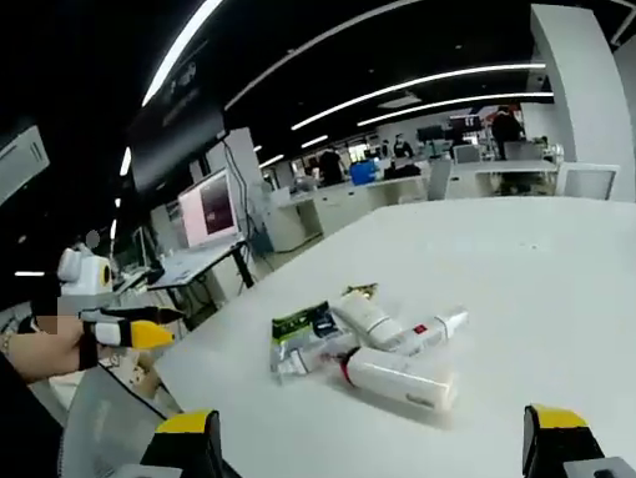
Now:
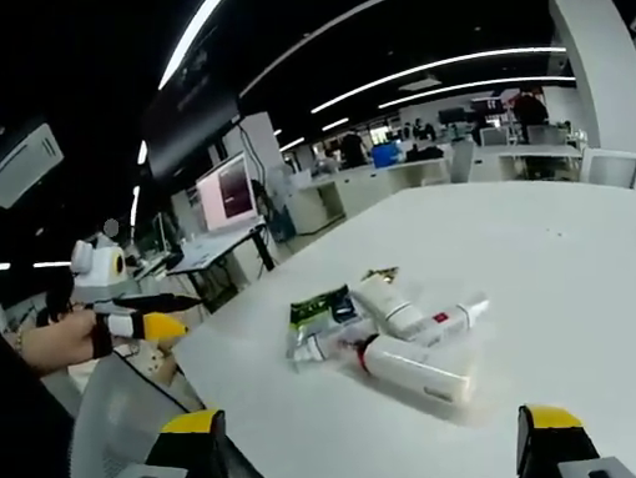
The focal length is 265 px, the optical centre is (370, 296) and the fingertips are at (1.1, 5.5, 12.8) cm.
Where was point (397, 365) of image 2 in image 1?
[379, 375]
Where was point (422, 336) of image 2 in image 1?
[402, 347]
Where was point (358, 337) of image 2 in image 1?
[340, 350]
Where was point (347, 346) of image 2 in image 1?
[330, 359]
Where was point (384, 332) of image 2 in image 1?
[366, 345]
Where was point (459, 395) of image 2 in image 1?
[441, 400]
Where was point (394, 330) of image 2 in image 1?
[375, 342]
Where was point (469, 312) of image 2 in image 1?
[447, 324]
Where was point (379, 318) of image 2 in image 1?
[360, 332]
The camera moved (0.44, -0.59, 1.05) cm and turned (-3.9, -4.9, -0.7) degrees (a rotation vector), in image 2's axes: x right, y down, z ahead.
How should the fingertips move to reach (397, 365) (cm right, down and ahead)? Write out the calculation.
Match in image 1: (379, 375)
Lens distortion: small
With the camera's turn undone = (379, 375) rotated by (3.9, 4.9, 0.7) degrees = (401, 356)
Parallax in y = 356 - 365 = -9 px, too small to triangulate
Depth: about 25.8 cm
Right of the camera: about 2.8 cm
Down from the camera: about 7.0 cm
From the fingertips = (right, down, depth) - fingertips = (2.8, 7.0, 25.8) - (1.1, 5.5, 12.8) = (1.7, 1.5, 13.0) cm
If I closed now, would that point be between the fingertips? no
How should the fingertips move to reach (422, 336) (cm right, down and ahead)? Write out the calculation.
Match in image 1: (402, 347)
Lens distortion: small
With the camera's turn undone = (402, 347) rotated by (3.9, 4.9, 0.7) degrees = (424, 330)
Parallax in y = 330 - 336 = -6 px, too small to triangulate
Depth: about 30.3 cm
Right of the camera: about 6.1 cm
Down from the camera: about 4.7 cm
From the fingertips = (right, down, depth) - fingertips = (6.1, 4.7, 30.3) - (1.1, 5.5, 12.8) = (5.0, -0.8, 17.5) cm
If I closed now, would that point be between the fingertips? no
